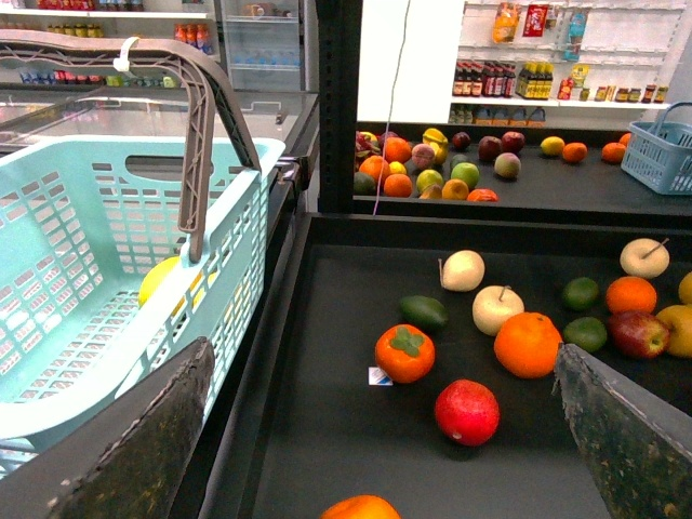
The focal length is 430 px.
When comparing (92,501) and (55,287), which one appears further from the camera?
(55,287)

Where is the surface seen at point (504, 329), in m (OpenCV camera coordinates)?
(0.247, 0.102, 0.666)

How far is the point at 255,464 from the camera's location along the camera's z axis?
0.483 m

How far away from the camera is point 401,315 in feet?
2.557

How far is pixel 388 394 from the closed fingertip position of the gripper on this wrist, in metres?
0.556

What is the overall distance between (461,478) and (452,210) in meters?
0.661

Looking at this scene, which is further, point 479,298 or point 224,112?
point 479,298

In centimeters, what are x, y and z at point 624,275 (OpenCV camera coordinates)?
(59.9, 2.5, 91.6)

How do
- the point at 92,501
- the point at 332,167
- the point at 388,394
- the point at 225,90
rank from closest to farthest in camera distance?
the point at 92,501
the point at 225,90
the point at 388,394
the point at 332,167

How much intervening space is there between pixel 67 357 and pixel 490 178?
4.147 feet

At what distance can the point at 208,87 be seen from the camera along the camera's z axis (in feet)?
0.910

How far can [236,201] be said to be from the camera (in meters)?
0.330

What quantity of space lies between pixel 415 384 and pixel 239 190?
0.427m

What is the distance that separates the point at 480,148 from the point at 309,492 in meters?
1.338

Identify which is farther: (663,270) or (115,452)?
(663,270)

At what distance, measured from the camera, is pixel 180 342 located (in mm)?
291

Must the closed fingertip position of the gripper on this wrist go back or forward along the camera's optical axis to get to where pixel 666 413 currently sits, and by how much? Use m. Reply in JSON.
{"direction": "back", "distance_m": 0.026}

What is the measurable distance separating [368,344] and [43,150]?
51.3 cm

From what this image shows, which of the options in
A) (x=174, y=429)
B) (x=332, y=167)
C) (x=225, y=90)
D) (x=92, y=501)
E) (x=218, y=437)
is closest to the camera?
(x=92, y=501)

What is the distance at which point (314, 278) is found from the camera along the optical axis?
34.48 inches

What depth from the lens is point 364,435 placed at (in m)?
0.568

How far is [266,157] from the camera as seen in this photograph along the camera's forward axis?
444 millimetres

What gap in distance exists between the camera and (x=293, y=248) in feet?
2.781

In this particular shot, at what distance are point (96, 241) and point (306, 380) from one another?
34.1cm

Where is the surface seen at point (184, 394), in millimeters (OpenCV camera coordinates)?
(-32, 26, 84)

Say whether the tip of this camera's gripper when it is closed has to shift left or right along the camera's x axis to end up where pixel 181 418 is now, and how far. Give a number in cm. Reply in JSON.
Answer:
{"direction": "left", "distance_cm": 4.1}

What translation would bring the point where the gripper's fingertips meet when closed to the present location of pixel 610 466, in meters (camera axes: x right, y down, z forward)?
(0.043, 0.018, -0.019)
